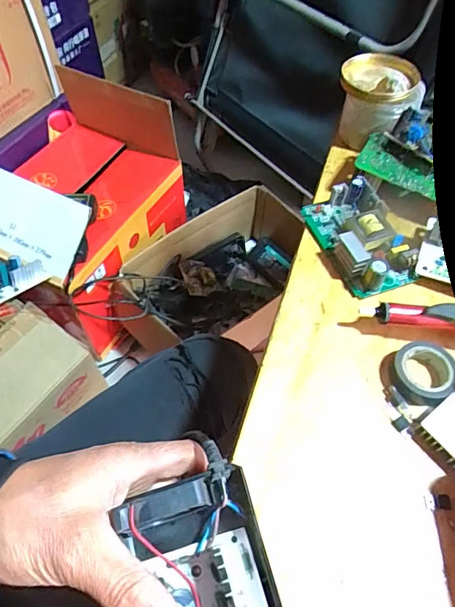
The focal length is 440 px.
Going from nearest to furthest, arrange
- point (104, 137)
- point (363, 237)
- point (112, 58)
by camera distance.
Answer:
point (363, 237) → point (104, 137) → point (112, 58)

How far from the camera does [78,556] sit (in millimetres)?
208

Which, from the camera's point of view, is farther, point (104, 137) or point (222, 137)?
point (222, 137)

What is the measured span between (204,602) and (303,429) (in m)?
0.138

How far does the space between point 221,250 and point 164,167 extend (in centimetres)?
23.1

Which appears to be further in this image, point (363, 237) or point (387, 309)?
point (363, 237)

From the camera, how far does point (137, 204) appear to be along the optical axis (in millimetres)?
857

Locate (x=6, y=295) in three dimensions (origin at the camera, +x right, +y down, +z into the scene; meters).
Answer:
(-0.341, -0.013, 0.674)

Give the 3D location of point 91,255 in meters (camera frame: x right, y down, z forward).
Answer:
(-0.244, -0.086, 0.785)

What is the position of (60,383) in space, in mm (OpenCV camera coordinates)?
(-244, 117, 637)

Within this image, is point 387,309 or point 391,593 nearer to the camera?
point 391,593

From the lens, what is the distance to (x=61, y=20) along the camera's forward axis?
1108 mm

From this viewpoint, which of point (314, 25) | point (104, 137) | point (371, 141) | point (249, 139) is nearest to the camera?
point (371, 141)

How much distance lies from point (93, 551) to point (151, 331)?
746 mm

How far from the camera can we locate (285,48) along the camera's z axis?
0.855 m

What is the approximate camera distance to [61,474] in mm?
235

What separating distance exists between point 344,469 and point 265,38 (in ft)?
2.869

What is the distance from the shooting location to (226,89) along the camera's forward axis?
1043mm

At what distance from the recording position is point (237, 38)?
0.971 meters

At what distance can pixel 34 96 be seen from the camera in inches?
35.72

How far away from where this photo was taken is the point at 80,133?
37.67 inches

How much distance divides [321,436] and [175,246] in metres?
0.667

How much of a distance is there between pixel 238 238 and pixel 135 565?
0.879m
